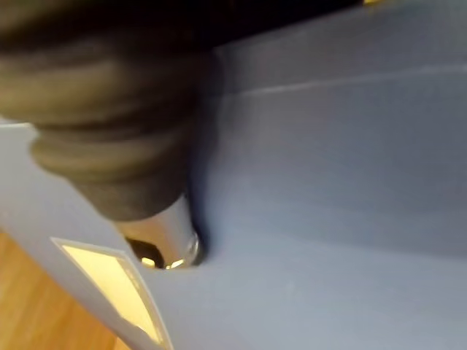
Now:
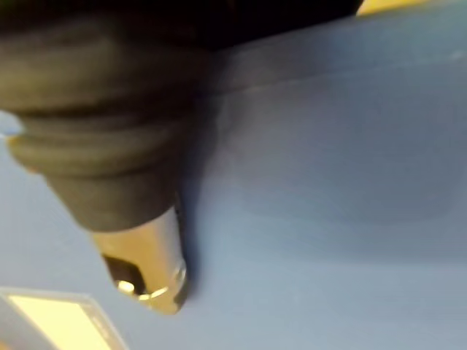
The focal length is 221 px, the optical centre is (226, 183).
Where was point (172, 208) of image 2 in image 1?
on the gripper
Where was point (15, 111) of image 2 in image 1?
on the gripper
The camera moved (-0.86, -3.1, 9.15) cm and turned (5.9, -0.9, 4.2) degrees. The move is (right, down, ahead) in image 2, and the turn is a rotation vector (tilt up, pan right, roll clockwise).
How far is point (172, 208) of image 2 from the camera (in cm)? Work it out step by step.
Match in image 1: it moves with the camera, so can't triangulate
Depth ≈ 8.4 cm
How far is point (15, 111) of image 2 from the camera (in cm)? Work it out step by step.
Match in image 1: it moves with the camera, so can't triangulate
Depth ≈ 5.7 cm
